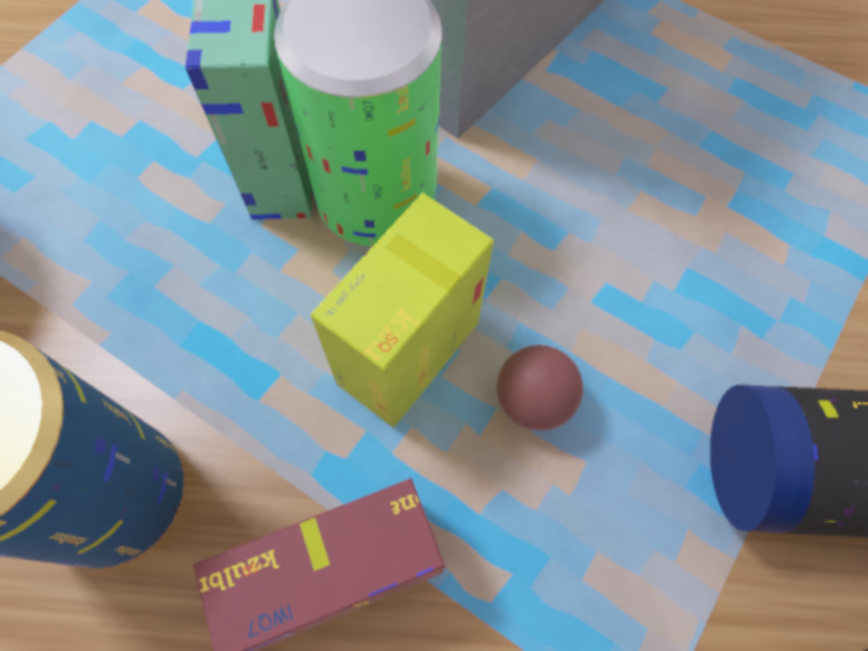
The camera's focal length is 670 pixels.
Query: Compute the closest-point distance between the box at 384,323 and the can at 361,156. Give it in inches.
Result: 1.1
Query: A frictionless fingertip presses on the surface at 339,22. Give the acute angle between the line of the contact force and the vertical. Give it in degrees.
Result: 0
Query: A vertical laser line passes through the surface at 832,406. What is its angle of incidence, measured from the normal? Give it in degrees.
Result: 32
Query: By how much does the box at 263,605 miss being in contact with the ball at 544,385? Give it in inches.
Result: 2.2
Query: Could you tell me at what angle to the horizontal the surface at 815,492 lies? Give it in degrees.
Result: 37
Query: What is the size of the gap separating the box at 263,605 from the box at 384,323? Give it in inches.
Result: 1.3
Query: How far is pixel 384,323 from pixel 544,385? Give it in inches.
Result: 3.3
